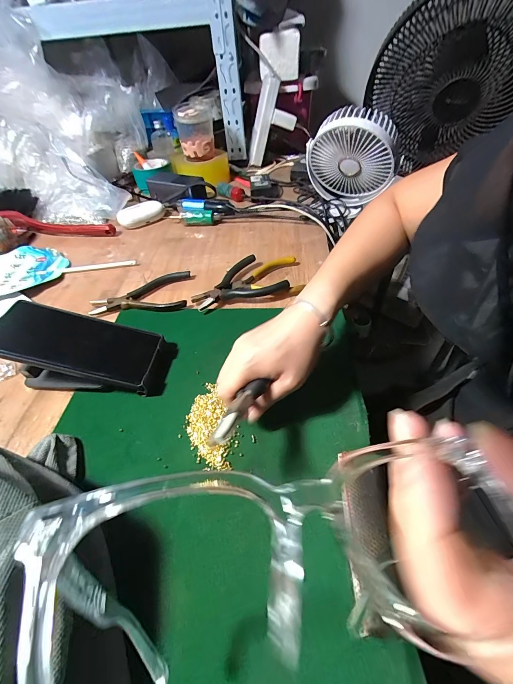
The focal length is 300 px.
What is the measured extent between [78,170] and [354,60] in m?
0.980

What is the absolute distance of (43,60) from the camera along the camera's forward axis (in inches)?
26.44

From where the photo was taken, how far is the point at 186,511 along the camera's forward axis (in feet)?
0.822

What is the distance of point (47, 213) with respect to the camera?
637 mm

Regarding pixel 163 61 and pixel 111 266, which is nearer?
pixel 111 266

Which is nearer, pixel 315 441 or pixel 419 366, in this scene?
pixel 315 441

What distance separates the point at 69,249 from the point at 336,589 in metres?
0.688

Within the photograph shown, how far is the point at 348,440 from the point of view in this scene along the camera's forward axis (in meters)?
0.279

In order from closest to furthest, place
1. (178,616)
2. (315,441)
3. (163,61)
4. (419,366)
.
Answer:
(178,616) → (315,441) → (163,61) → (419,366)

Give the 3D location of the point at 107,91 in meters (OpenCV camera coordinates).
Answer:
(-0.360, -0.603, 0.725)

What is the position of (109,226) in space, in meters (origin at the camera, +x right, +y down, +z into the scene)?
(-0.276, -0.218, 0.568)

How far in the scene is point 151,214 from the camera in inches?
23.53

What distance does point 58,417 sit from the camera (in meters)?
0.320

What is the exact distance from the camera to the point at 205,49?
69.2 centimetres

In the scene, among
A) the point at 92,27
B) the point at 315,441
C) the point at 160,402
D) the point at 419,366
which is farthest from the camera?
the point at 419,366

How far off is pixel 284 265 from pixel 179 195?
305 millimetres

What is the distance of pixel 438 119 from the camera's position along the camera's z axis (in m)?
0.700

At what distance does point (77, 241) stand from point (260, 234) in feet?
1.193

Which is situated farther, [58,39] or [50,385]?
[58,39]

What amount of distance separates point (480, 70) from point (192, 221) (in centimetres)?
69.9

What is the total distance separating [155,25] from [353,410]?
843 mm

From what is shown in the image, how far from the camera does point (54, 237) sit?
0.608 metres

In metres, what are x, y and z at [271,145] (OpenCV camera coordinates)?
(0.039, -0.499, 0.763)
